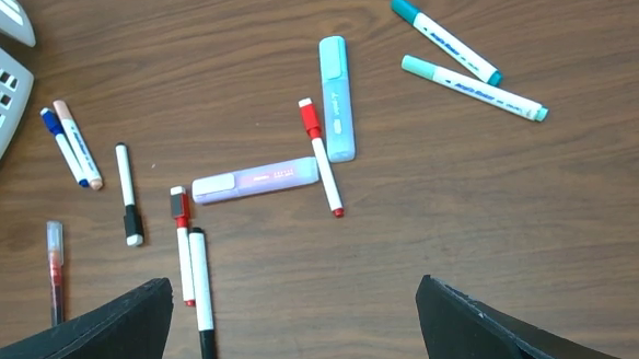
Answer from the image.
(1) After swapping the black cap at (207, 337) with the white pen at (71, 129), is the black cap at (207, 337) on the left or right side of the white pen at (71, 129), as seen by the camera? Return JSON.
Solution: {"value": "left"}
(2) If this photo were flipped horizontally, left to right, would the white pen at (71, 129) be on the right or left side of the black cap at (207, 337)? Return JSON.
Solution: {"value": "right"}
